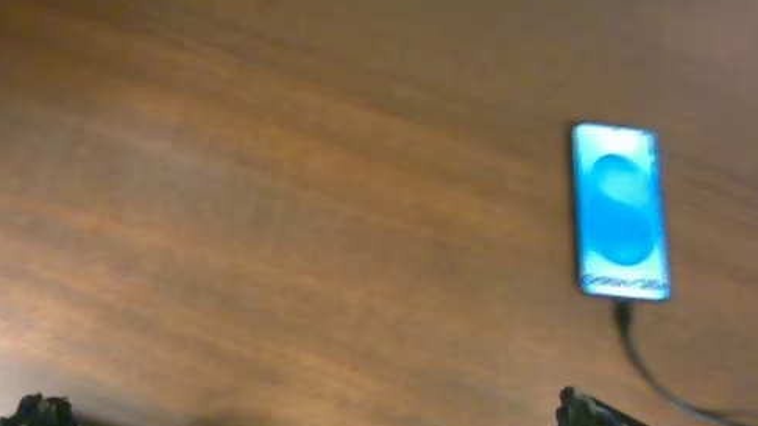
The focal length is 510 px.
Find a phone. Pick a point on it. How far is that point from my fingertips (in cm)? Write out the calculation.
Where the fingertips would meet: pixel (316, 424), depth ~ 9.5 cm
Phone: pixel (613, 150), depth ~ 45.0 cm
Ahead = object depth - fingertip depth = 45.0 - 9.5 = 35.5 cm
Right of the fingertips ~ 26.2 cm
Down from the fingertips ~ -11.8 cm
Straight-line distance = sqrt(ahead**2 + right**2 + down**2) = sqrt(35.5**2 + 26.2**2 + (-11.8)**2) = 45.7 cm
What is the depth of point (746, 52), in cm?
50.3
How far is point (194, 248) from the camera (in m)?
0.401
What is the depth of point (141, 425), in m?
0.363
